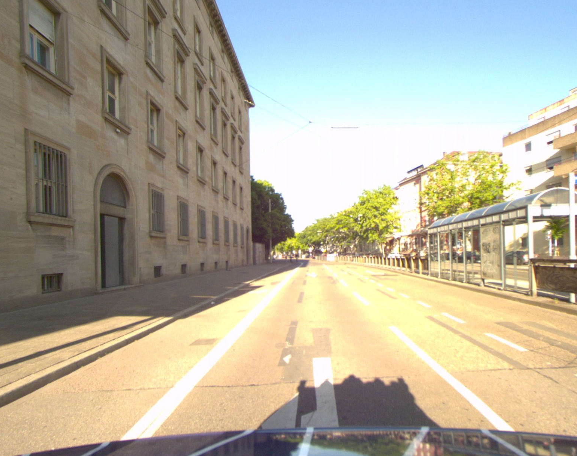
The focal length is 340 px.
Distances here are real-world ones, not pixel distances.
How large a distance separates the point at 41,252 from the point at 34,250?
0.77 feet

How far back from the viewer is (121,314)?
30.2 ft

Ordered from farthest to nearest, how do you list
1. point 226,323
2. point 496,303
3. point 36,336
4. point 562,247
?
point 562,247 → point 496,303 → point 226,323 → point 36,336

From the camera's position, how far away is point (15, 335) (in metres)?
6.90

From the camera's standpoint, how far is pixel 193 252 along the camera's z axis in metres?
21.5

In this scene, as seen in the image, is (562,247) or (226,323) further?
(562,247)

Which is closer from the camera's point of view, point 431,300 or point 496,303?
point 496,303

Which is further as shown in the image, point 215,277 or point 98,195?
point 215,277

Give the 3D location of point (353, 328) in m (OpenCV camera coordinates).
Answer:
(1.43, 2.21, 7.17)

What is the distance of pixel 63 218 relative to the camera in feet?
35.0

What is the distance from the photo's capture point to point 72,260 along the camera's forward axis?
1094 centimetres

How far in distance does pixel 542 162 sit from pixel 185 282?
1568 inches

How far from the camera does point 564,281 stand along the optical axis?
7.69 metres

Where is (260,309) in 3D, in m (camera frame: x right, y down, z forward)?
(-0.84, 2.50, 10.28)

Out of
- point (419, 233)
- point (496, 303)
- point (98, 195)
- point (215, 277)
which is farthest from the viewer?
point (419, 233)

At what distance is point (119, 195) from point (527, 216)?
1440 centimetres

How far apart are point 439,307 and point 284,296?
19.2ft

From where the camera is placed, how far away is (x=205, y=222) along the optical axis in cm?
2389

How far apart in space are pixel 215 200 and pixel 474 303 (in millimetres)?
21023

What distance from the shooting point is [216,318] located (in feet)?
29.7

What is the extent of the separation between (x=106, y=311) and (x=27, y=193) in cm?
363

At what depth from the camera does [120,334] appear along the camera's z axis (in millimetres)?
7133

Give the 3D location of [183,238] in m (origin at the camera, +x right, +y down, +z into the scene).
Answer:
(-5.86, 0.63, 19.67)
